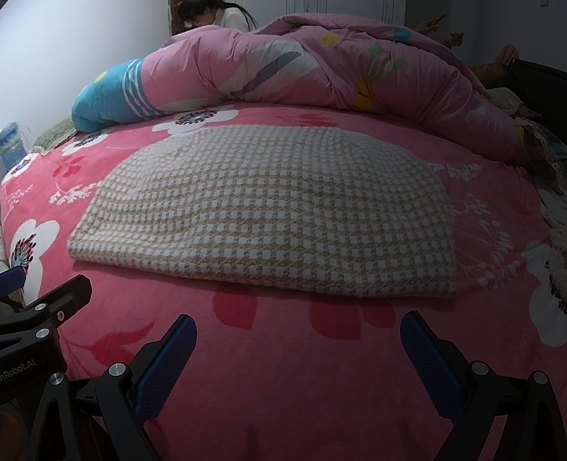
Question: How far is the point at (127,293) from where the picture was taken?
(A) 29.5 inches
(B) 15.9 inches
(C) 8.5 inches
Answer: C

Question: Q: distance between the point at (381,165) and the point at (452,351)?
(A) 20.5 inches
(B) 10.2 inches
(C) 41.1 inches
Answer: B

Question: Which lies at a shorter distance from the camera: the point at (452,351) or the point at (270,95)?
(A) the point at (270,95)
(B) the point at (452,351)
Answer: B

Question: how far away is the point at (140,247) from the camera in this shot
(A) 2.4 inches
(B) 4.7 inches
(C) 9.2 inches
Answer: C

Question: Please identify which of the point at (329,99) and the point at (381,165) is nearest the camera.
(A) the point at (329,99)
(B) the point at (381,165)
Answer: B

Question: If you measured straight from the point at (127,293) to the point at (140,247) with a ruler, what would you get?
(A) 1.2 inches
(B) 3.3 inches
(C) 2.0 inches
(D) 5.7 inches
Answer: C

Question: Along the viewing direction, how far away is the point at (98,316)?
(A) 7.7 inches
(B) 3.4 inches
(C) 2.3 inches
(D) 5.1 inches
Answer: A

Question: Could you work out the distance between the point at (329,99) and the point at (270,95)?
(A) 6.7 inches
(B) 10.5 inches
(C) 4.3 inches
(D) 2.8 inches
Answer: A

